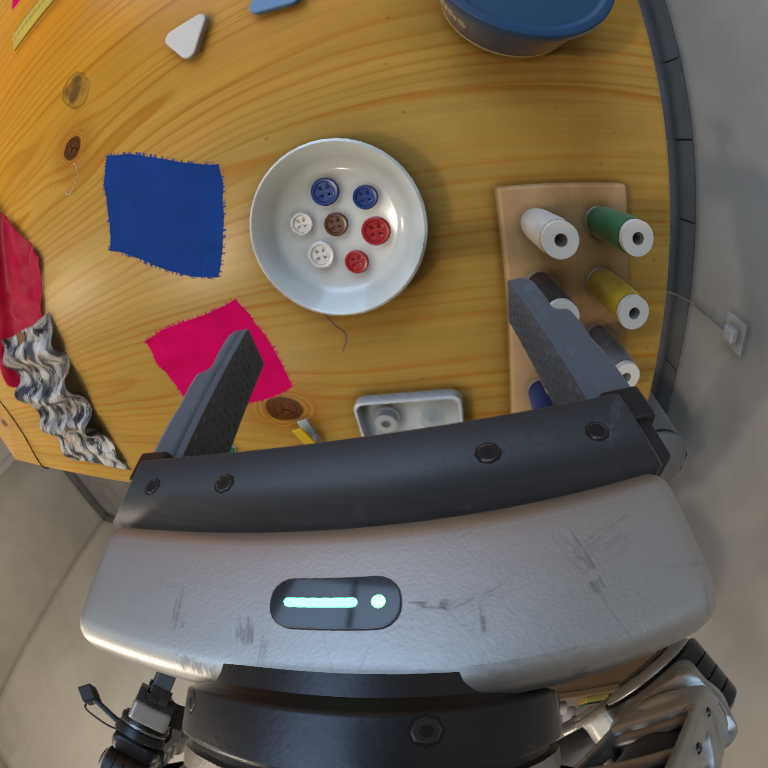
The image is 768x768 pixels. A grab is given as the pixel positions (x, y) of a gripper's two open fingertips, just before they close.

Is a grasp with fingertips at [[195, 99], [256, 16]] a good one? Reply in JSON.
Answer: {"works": false, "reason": "misses"}

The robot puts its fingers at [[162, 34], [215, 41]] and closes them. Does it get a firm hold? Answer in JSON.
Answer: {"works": true}

